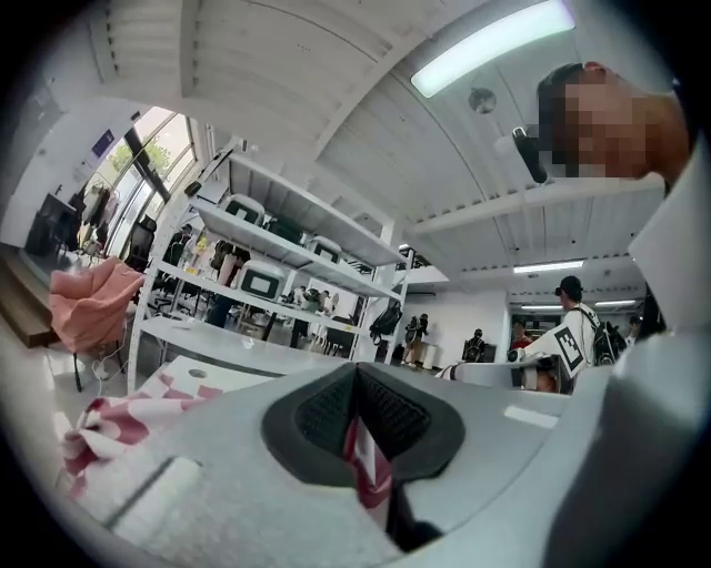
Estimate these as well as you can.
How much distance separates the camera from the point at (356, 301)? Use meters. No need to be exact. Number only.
4.52
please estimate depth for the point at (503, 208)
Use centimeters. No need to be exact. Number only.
158
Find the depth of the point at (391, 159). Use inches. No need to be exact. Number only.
68
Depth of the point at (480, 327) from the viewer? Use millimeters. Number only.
3954
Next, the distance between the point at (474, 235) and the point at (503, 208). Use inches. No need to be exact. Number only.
38
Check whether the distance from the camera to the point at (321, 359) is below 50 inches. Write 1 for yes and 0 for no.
0
